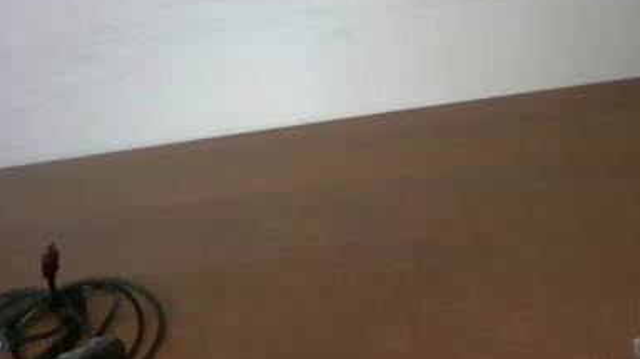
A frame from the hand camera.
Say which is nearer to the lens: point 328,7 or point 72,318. Point 328,7 and point 72,318 differ in depth, and the closer of them is point 72,318.
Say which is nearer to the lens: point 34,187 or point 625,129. Point 34,187 and point 625,129 differ in depth, and the closer of them is point 625,129.
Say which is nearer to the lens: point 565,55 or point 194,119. Point 565,55 and point 194,119 differ in depth, and the closer of them is point 565,55.
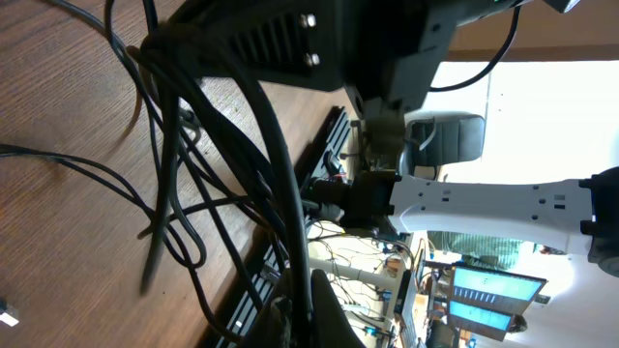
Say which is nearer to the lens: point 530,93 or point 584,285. Point 530,93 and point 584,285 differ in depth, and the closer of them is point 530,93.
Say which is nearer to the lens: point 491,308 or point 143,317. Point 491,308 and point 143,317 differ in depth, and the closer of them is point 143,317.
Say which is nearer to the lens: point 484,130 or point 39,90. Point 484,130 and point 39,90 differ in depth, and the closer of them is point 39,90.
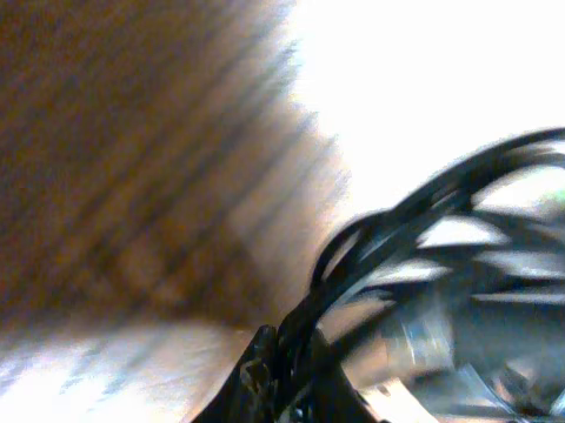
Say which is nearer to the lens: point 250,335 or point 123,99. Point 250,335 and point 123,99 differ in depth, and the closer of them is point 123,99.
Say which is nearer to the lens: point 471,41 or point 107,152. Point 471,41 and point 107,152 differ in depth, and the closer of them is point 107,152.
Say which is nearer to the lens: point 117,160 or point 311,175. Point 117,160 and point 311,175 differ in depth, and the closer of them is point 117,160.
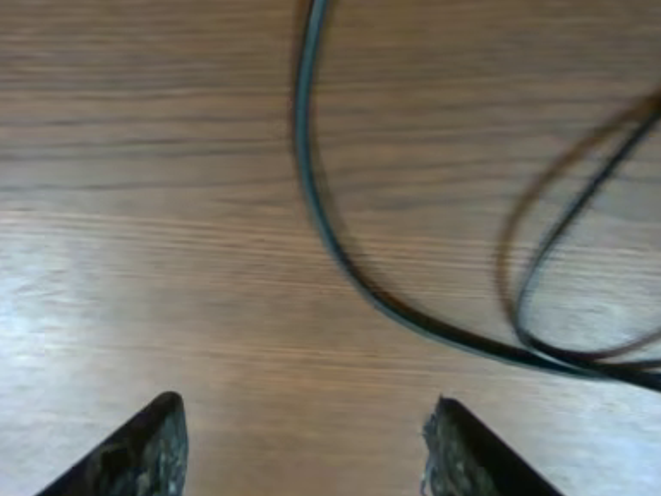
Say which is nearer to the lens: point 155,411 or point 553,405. Point 155,411 and point 553,405 differ in depth, and the closer of them is point 155,411.
